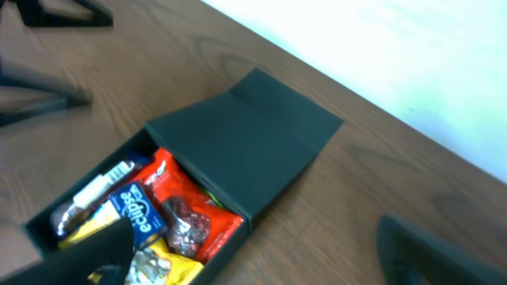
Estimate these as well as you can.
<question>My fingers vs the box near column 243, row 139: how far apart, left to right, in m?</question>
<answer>0.013 to the left</answer>
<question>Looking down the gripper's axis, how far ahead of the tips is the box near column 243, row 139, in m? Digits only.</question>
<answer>0.285</answer>
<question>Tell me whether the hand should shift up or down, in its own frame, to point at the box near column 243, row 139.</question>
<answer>down</answer>
